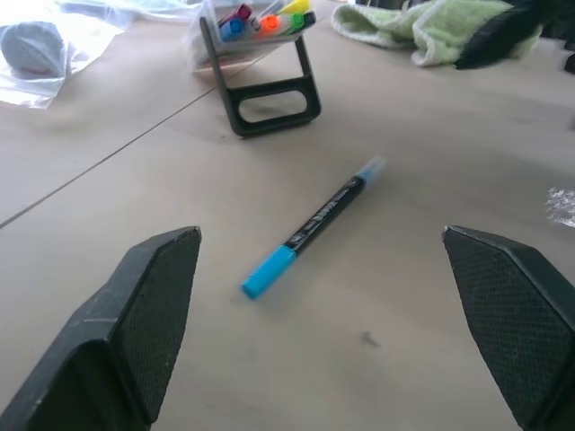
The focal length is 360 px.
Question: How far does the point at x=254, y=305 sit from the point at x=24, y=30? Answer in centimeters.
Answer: 29.9

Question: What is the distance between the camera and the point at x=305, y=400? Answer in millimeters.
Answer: 132

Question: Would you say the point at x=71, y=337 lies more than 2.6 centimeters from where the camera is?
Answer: Yep.

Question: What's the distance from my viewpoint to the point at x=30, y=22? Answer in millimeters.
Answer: 289

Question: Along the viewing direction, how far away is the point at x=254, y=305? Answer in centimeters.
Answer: 16.4

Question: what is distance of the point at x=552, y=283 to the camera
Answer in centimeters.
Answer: 6.5

